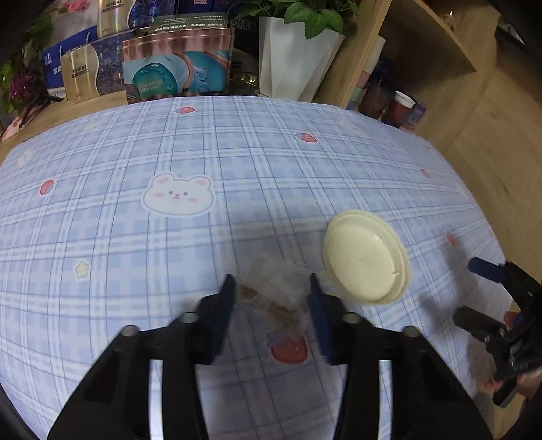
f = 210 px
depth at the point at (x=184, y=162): 194 millimetres
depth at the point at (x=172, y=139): 212 millimetres
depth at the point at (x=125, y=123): 220 millimetres
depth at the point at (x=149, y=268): 129 millimetres
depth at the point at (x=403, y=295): 159 millimetres
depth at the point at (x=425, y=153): 405 millimetres
